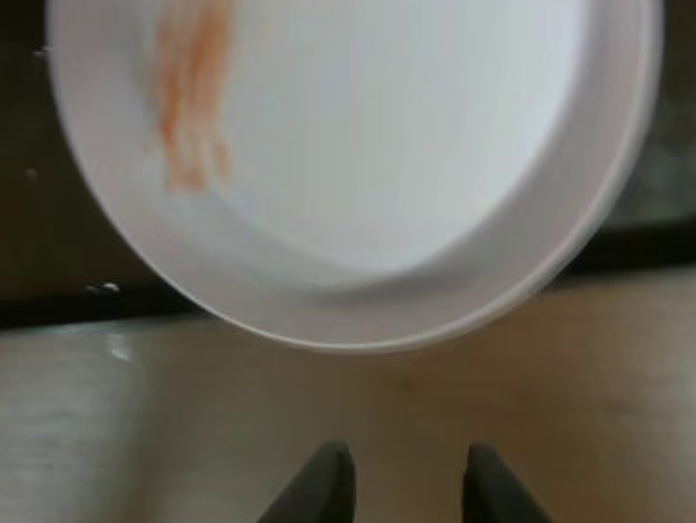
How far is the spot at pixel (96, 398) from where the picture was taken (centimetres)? I'd say 28.4 cm.
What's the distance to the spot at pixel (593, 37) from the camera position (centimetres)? Approximately 18.6 cm.
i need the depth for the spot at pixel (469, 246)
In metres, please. Approximately 0.217 m.
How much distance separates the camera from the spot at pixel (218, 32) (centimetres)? Its depth is about 21.8 cm.
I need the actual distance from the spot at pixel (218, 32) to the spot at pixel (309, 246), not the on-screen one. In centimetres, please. Roughly 8.4 cm.
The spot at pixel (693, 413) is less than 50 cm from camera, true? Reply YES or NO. YES
